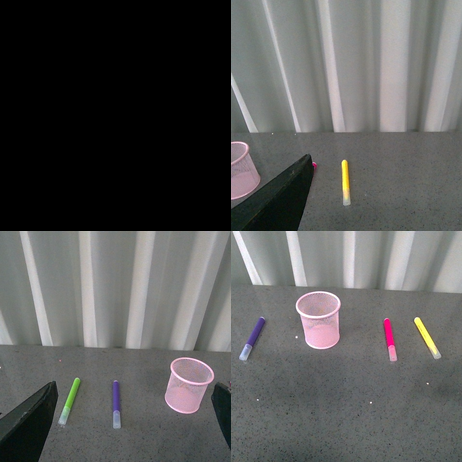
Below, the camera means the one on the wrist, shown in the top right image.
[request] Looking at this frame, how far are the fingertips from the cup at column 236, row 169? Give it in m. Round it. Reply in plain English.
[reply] Close to 0.42 metres.
